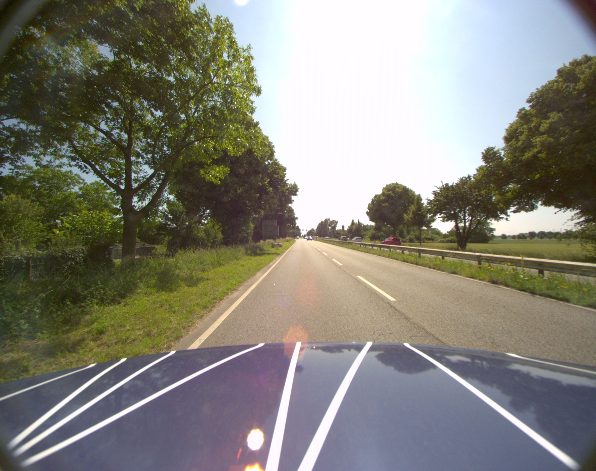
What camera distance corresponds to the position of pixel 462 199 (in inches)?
965

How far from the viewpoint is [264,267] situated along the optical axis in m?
10.8

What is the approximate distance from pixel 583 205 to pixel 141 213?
27926 mm

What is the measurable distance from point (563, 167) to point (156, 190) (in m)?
22.2

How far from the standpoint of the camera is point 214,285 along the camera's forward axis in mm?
7060

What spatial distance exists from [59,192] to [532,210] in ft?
180

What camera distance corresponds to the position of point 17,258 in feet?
33.6

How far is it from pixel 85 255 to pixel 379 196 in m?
51.6

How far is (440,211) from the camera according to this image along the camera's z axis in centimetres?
2626

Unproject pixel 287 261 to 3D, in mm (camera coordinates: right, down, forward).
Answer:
(-776, 1572, 14124)

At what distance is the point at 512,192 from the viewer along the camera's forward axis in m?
19.9

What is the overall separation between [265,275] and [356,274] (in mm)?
3904

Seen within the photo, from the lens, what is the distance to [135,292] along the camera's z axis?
5.62 meters

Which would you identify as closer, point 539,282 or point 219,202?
point 539,282

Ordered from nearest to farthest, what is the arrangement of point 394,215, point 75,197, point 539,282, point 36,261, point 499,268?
point 539,282
point 499,268
point 36,261
point 75,197
point 394,215

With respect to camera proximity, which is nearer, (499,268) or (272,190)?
(499,268)

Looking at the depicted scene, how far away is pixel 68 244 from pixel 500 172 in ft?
104

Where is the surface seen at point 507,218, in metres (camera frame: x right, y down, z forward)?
(23.05, -2.10, 23.13)

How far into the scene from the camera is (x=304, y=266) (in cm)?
1146

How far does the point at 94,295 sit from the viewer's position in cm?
434

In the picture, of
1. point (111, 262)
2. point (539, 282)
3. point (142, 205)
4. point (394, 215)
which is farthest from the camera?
point (394, 215)

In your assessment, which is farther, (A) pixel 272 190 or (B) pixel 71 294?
(A) pixel 272 190

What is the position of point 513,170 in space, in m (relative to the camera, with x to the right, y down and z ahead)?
(15.73, -4.93, 15.38)
